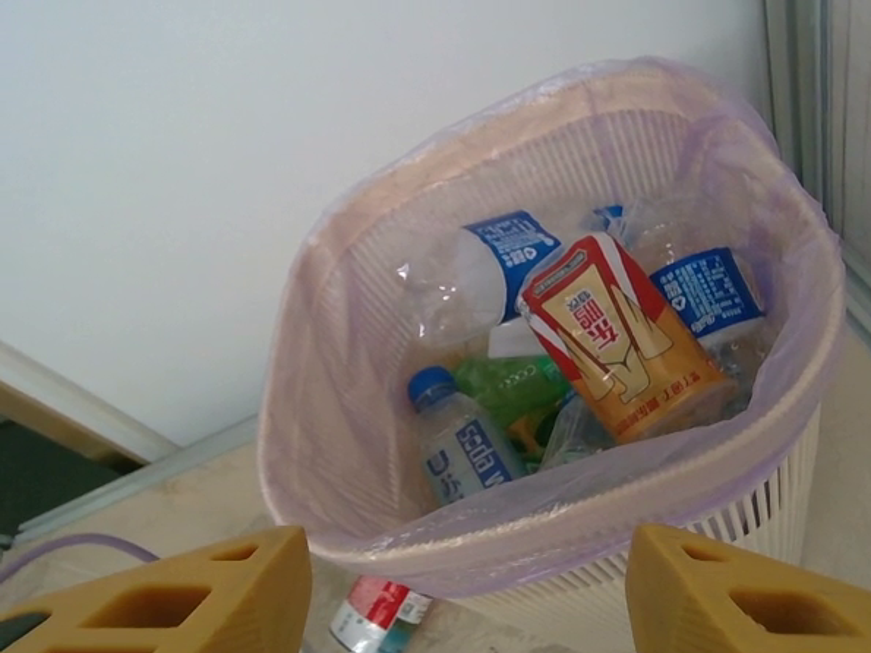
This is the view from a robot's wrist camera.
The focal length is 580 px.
If the bottle at pixel 470,457 were nudged slightly to the left from the camera's view, would the bottle at pixel 470,457 and the orange-red pack end up closer together or further apart?
Options: further apart | closer together
further apart
Is a leftward sweep from the image centre the one that risks meeting the orange-red pack?
Options: no | yes
no
A scanner reads this picture one horizontal line at a time, beginning with the bottom line. Which of the bottle at pixel 470,457 or the orange-red pack does it reach first?
Options: the bottle | the orange-red pack
the bottle
